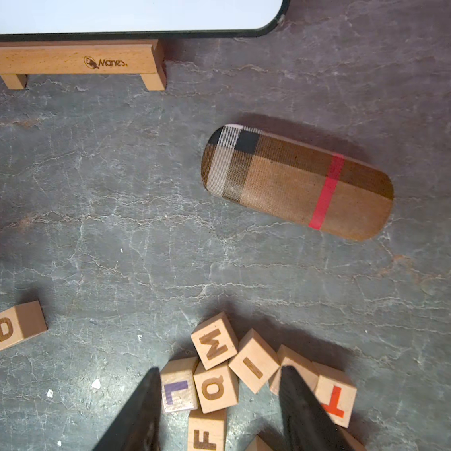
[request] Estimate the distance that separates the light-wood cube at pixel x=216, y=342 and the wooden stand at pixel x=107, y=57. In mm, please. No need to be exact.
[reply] Approximately 240 mm.
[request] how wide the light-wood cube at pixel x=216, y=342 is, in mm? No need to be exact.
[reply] Looks like 33 mm.
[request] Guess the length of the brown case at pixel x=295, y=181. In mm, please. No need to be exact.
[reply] 159 mm or so.
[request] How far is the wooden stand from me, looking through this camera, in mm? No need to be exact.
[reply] Somewhere near 224 mm.
